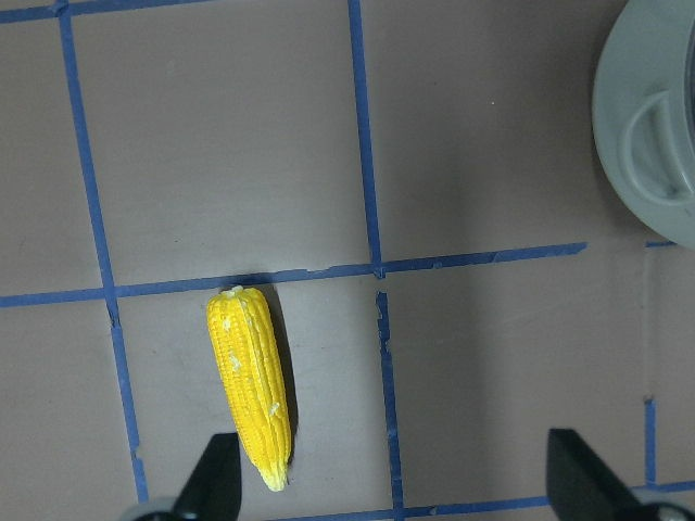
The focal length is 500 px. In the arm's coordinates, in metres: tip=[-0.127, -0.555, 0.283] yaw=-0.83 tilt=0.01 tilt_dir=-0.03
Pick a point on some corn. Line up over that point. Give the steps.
Corn: pixel (240, 326)
Where the gripper would land: (363, 293)
Offset right in the picture ≈ -0.101 m
Offset up in the picture ≈ -0.016 m
Picture right, in the arm's axes = (cos(yaw), sin(yaw)) = (cos(-0.83), sin(-0.83)) = (0.675, -0.738)
Picture up, in the arm's axes = (-sin(yaw), cos(yaw)) = (0.738, 0.675)
Move = offset right × picture right + offset up × picture up = -0.101 × (0.675, -0.738) + (-0.016) × (0.738, 0.675) = (-0.080, 0.064) m
Goal = tip + move = (-0.127, -0.555) + (-0.080, 0.064) = (-0.207, -0.491) m
Distance to move = √((-0.080)² + 0.064²) = 0.102 m
Lined up before the move (within 0.02 m)? 0.102 ≥ 0.02, so no
